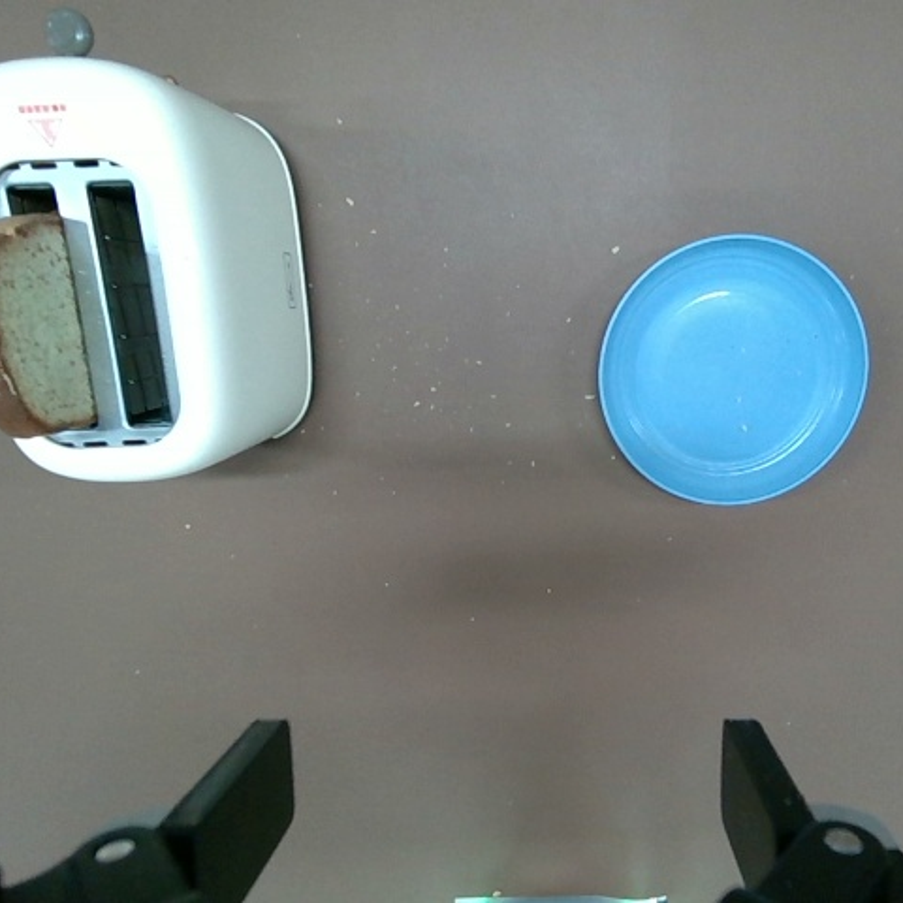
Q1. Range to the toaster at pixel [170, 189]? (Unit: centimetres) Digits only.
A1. 37.5

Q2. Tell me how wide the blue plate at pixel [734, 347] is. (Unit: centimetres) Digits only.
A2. 19.7

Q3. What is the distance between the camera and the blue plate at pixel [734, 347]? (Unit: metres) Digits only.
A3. 0.547

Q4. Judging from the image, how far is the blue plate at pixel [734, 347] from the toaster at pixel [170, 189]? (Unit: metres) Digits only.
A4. 0.380

